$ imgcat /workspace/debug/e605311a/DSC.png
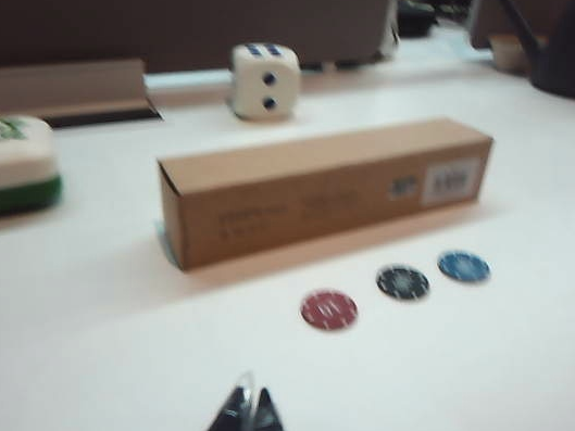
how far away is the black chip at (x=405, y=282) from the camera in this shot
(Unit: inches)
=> Estimated at 14.3 inches.
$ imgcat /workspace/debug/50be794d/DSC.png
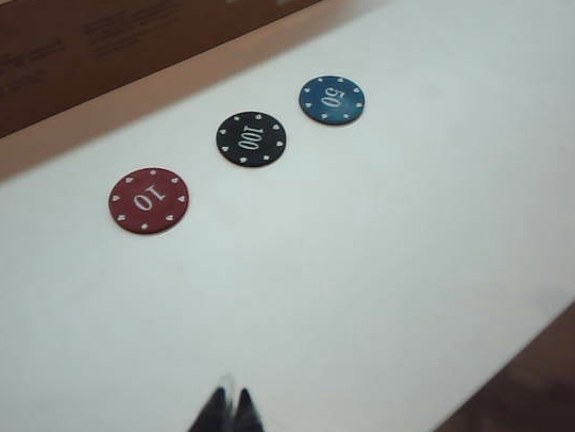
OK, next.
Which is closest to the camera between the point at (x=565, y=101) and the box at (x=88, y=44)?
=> The box at (x=88, y=44) is nearer.
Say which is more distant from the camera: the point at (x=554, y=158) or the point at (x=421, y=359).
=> The point at (x=554, y=158) is further.
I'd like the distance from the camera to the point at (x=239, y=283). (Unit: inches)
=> The point at (x=239, y=283) sits about 8.5 inches away.
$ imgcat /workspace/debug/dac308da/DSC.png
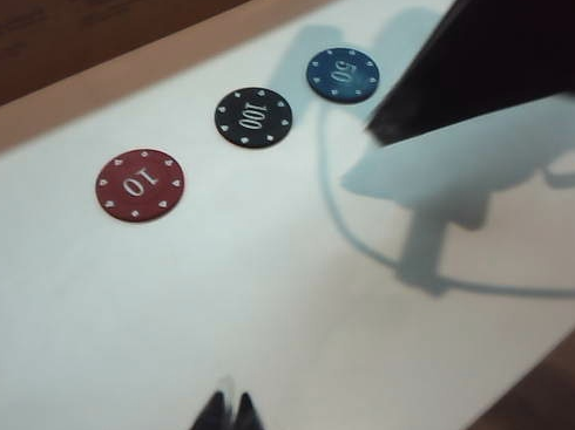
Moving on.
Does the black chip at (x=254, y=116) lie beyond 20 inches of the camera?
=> no
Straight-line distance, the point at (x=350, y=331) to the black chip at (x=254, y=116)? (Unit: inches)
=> roughly 4.6 inches
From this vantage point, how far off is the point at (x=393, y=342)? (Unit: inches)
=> About 8.1 inches.
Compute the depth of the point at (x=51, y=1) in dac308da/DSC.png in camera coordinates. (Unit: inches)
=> Estimated at 9.4 inches.
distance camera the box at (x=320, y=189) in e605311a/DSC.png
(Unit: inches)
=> That's 15.2 inches.
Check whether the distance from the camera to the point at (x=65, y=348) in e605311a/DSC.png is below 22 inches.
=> yes
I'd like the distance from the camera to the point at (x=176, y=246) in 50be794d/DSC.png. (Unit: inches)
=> About 8.8 inches.
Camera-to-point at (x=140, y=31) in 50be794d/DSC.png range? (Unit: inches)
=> Around 10.4 inches.
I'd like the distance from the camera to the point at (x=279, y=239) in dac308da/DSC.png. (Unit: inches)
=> The camera is 8.9 inches from the point at (x=279, y=239) in dac308da/DSC.png.
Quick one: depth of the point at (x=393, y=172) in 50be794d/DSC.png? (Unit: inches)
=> I'd estimate 10.1 inches.
